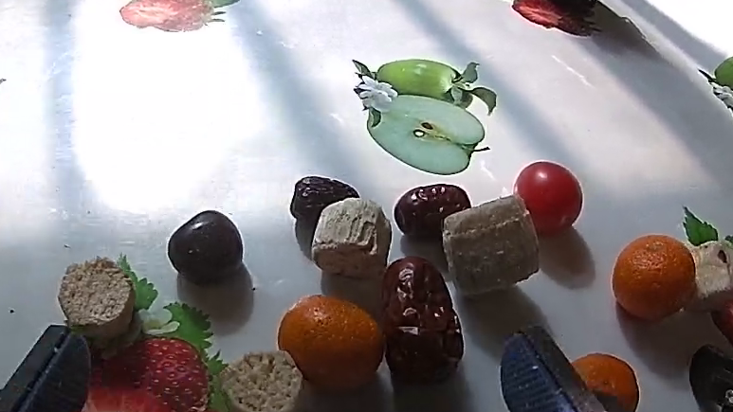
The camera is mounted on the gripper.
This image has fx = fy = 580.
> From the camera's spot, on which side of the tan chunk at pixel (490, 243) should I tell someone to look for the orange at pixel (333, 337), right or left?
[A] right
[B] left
B
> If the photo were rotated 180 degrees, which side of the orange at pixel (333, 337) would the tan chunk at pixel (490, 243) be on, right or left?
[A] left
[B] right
A
